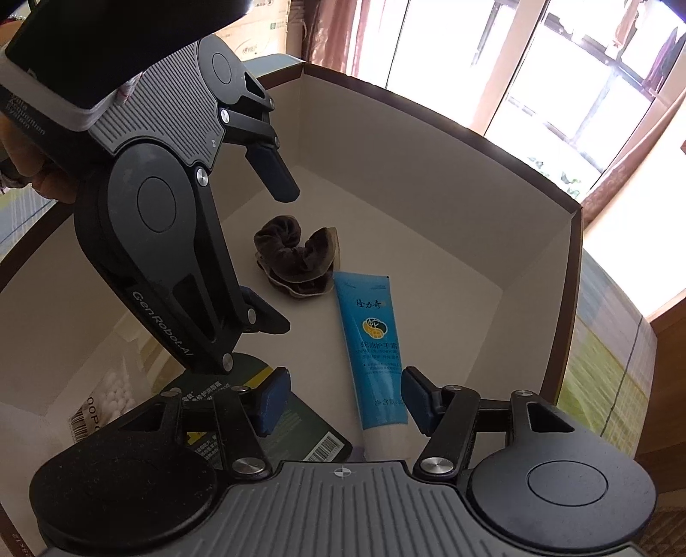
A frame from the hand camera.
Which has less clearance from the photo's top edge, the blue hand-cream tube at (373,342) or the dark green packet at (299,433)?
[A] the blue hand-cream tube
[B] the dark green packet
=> A
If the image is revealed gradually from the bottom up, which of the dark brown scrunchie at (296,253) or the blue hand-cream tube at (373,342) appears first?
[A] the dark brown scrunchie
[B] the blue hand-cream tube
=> B
